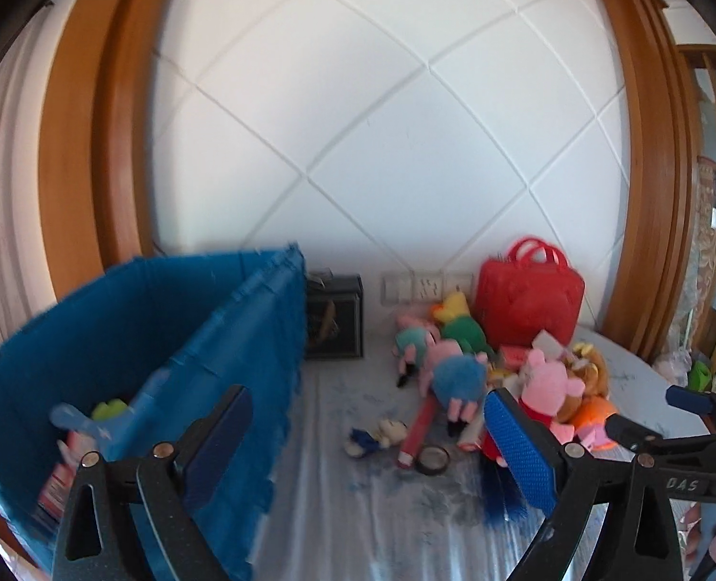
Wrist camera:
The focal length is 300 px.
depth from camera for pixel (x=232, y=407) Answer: around 3.6 inches
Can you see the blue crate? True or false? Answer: true
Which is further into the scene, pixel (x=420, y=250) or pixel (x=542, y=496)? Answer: pixel (x=420, y=250)
